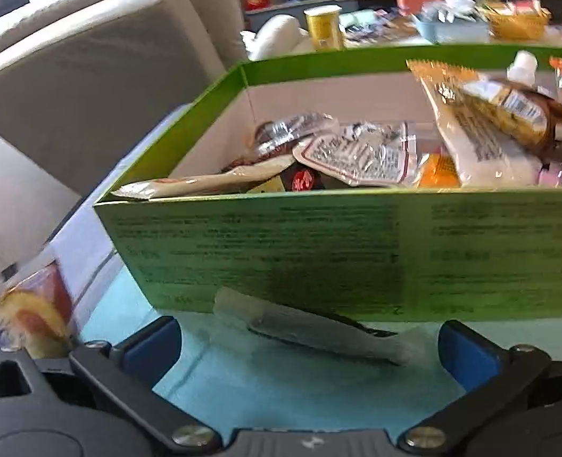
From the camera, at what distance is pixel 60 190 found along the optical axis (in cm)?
128.7

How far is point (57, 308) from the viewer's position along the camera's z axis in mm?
137

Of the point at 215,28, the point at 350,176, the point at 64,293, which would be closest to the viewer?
the point at 64,293

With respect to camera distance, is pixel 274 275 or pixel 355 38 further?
pixel 355 38

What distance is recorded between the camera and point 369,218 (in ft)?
0.442

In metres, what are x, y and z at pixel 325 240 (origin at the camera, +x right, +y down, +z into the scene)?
(0.016, 0.004, 0.146)

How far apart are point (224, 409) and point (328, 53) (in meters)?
0.268

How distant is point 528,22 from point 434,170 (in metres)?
0.939

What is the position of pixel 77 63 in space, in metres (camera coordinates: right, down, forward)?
(-0.346, -0.273, 0.558)

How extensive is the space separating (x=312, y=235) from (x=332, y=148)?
10.0 cm

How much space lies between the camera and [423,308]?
0.515ft

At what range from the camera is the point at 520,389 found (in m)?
0.065

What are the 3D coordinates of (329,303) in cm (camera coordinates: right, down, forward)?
(2.1, 3.3, 16.9)

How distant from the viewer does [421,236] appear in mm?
133

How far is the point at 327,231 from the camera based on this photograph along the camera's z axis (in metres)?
0.143

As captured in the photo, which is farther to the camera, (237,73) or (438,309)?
(237,73)

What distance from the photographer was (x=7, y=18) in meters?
0.590

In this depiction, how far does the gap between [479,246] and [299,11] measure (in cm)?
242.8

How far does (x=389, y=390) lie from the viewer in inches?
5.57

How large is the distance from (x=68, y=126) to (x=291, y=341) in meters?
0.747

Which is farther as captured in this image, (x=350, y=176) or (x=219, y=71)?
(x=219, y=71)

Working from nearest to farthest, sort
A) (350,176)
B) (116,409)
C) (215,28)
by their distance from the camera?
(116,409) < (350,176) < (215,28)

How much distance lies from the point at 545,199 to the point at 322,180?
0.417 feet
